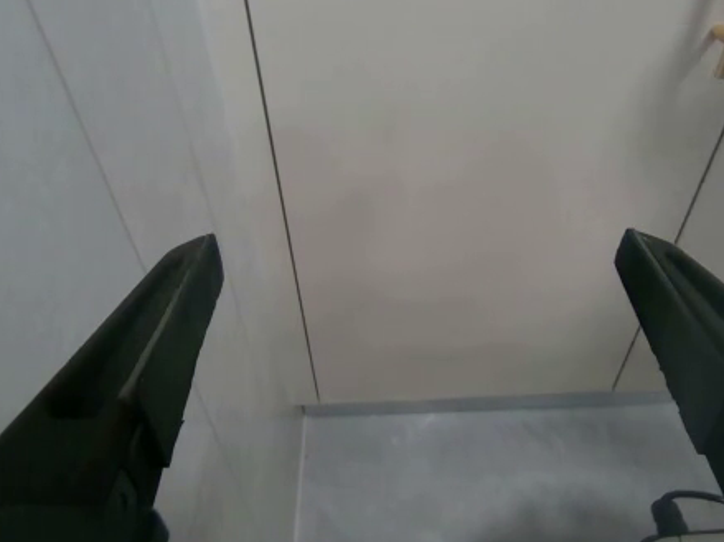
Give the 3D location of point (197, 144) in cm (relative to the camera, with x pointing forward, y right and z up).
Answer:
(37.9, -11.4, 8.9)

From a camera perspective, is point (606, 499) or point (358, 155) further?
point (606, 499)

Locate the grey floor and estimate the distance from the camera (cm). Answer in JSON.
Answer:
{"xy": [484, 465], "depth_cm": 75.1}

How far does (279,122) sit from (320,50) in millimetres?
72

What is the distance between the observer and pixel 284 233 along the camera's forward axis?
0.542 meters

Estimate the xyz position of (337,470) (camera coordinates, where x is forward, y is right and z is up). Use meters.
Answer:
(0.747, -0.033, -0.278)

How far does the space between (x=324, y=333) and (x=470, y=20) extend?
385 mm

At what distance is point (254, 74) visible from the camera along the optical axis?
0.429 m

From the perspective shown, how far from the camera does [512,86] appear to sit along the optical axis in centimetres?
43.6

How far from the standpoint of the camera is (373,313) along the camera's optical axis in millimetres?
628

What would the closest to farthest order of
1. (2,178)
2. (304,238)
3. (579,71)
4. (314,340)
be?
(2,178)
(579,71)
(304,238)
(314,340)

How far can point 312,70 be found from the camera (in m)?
0.427

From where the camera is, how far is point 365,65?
1.393 feet

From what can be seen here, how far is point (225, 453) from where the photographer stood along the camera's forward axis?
414 millimetres

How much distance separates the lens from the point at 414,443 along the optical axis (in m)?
0.771

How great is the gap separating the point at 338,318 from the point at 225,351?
0.225 meters

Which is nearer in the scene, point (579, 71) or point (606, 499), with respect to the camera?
point (579, 71)

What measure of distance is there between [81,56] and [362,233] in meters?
0.334
